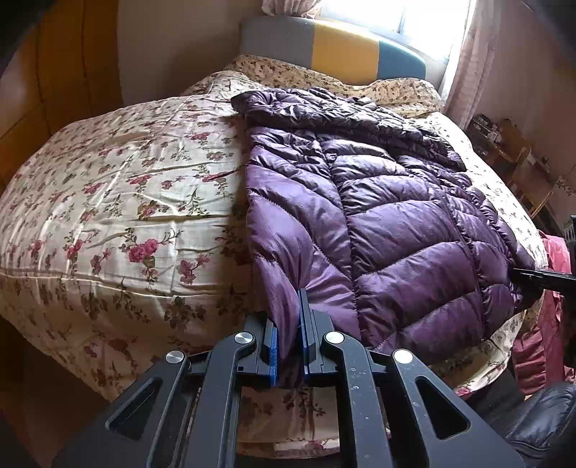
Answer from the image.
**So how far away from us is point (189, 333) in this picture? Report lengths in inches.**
6 inches or so.

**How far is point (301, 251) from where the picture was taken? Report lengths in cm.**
That's 14 centimeters.

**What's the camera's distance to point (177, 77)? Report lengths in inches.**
41 inches.

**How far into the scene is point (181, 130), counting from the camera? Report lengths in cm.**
Maybe 31 centimeters.

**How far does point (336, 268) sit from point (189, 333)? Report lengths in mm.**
Straight line: 123 millimeters.

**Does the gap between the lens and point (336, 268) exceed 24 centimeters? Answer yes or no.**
No.

